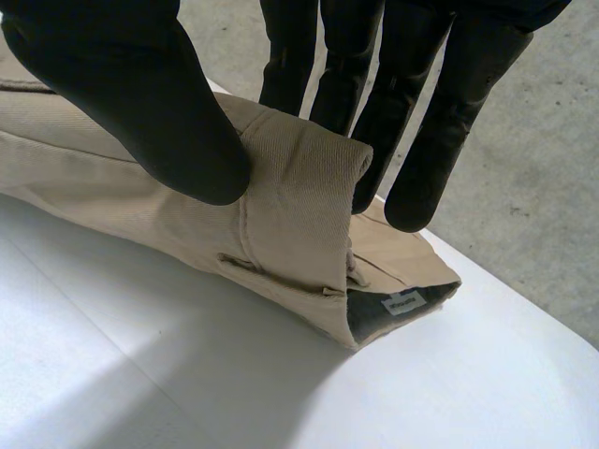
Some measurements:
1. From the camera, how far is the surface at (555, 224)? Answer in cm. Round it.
Estimated at 56 centimeters.
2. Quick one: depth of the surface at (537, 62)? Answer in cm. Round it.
Roughly 52 centimeters from the viewpoint.
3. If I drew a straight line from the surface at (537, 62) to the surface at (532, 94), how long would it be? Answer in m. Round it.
roughly 0.04 meters
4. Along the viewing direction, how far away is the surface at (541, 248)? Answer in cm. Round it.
Maybe 58 centimeters.
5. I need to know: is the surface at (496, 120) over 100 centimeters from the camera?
no
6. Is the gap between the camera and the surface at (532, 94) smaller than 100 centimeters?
yes
